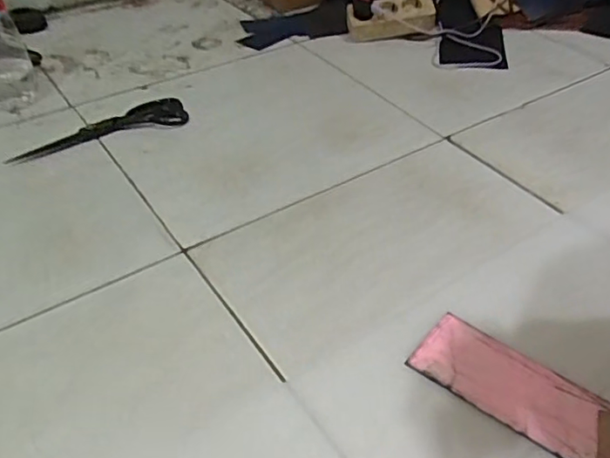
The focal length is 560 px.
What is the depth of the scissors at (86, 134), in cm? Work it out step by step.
Edges: (8, 160), (190, 118)
True span parallel to the image plane ≈ 25.8 cm
Span in the image = sqrt((190 - 8)^2 + (160 - 118)^2) = 187 px
Distance = focal length * true span / span in the image = 560 * 25.8 / 187 = 77.3 cm
